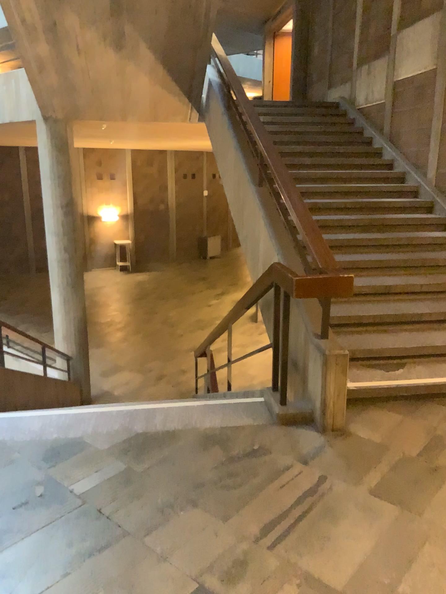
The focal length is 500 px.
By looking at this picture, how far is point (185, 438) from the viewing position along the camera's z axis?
9.20 ft

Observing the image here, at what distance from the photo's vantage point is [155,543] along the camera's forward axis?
79.9 inches

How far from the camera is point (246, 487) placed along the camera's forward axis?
239cm

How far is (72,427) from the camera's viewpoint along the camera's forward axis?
2918mm

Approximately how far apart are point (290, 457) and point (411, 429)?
81 centimetres

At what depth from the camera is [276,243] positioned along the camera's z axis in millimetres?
3957

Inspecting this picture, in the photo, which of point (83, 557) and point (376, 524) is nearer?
point (83, 557)

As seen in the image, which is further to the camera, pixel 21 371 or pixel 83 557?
pixel 21 371

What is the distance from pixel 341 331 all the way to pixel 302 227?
37.3 inches

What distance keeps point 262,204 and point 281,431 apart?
2.08 m

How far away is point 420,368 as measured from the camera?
11.2ft

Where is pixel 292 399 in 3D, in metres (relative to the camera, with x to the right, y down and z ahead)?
(0.45, 0.70, 3.19)

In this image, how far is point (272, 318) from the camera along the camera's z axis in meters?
3.80

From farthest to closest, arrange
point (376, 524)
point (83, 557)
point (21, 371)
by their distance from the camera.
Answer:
point (21, 371) > point (376, 524) > point (83, 557)

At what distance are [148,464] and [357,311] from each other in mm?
2045

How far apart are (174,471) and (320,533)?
2.58 feet

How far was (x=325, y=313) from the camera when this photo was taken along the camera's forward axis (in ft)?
10.4

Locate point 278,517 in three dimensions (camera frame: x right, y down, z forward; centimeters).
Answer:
(25, 100, 218)

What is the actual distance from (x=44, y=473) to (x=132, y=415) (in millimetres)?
670

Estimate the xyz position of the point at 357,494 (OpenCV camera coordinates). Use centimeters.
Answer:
(64, 96, 234)

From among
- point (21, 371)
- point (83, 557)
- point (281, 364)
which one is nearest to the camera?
point (83, 557)

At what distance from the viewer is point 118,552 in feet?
6.48
